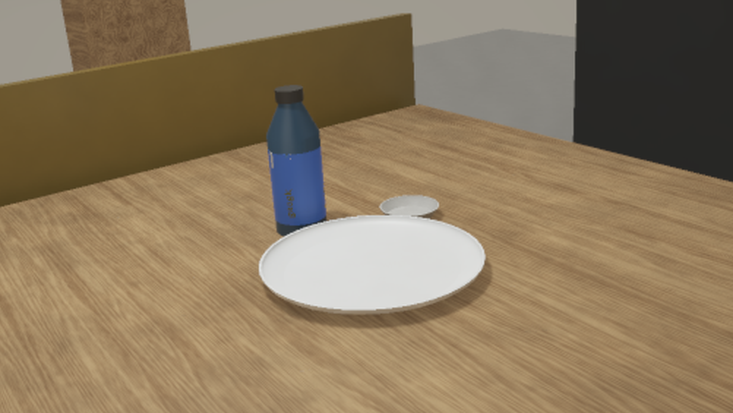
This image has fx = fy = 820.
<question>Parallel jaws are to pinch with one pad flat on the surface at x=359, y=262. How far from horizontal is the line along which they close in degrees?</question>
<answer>90</answer>
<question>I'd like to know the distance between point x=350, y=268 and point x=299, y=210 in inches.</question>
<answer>4</answer>
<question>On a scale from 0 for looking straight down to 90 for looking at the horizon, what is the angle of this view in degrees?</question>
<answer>69</answer>
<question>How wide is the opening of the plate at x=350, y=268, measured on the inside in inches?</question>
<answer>8</answer>
